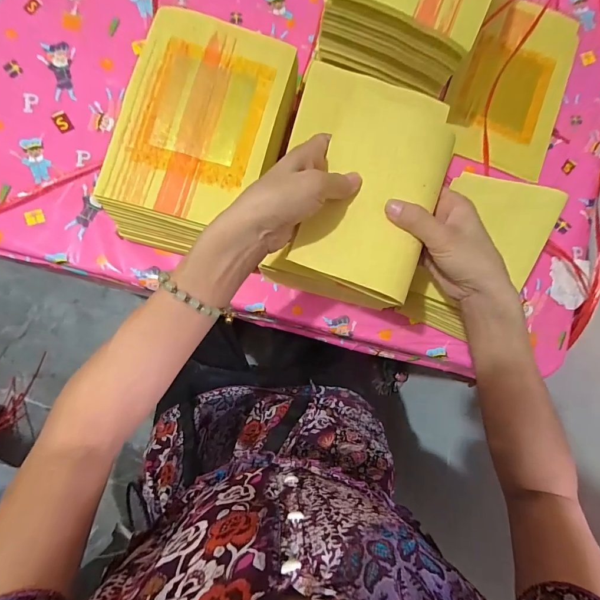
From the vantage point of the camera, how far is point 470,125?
495 mm

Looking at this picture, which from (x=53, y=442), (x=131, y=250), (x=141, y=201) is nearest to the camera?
(x=53, y=442)

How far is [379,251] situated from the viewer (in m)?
0.31

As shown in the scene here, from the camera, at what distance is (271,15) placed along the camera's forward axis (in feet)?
1.66

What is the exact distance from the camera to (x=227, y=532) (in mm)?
227

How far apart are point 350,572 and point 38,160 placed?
557mm

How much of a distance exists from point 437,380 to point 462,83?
0.73 metres

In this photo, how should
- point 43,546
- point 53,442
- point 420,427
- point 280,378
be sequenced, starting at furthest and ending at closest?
point 420,427 > point 280,378 > point 53,442 > point 43,546

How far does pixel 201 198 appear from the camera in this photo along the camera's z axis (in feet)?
1.24

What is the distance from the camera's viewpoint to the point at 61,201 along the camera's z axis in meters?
0.45

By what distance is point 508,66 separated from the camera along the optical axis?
51.2cm

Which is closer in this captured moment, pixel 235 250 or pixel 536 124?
pixel 235 250

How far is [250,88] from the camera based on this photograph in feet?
1.31

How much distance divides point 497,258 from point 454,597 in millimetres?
247

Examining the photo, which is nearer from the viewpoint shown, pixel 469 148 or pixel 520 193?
pixel 520 193

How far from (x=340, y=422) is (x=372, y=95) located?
407 mm

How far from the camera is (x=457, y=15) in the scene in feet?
1.22

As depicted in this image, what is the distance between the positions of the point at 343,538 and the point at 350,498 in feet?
0.18

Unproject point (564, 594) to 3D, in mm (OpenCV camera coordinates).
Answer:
(184, 205, 217)

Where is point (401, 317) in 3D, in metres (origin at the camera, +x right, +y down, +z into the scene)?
(0.136, 0.026, 0.455)

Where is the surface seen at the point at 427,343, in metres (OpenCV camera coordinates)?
(0.174, 0.060, 0.457)

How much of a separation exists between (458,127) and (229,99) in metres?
0.31

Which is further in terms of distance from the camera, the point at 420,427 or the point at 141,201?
the point at 420,427
